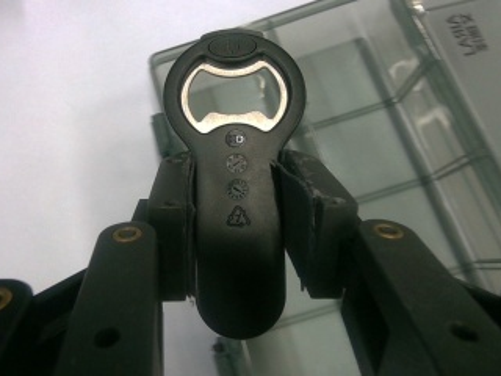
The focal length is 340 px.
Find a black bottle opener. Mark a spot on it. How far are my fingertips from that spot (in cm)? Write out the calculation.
Where the fingertips would meet: at (239, 207), depth ~ 11.2 cm
Black bottle opener: at (234, 141), depth ~ 8.9 cm
Forward = object depth - fingertip depth = 8.9 - 11.2 = -2.3 cm
Right of the fingertips ~ -0.3 cm
Down from the fingertips ~ -1.9 cm
Distance = sqrt(forward**2 + right**2 + down**2) = sqrt((-2.3)**2 + (-0.3)**2 + (-1.9)**2) = 3.0 cm
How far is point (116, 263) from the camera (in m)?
0.062
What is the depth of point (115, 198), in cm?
20.4
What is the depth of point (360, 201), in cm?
18.7
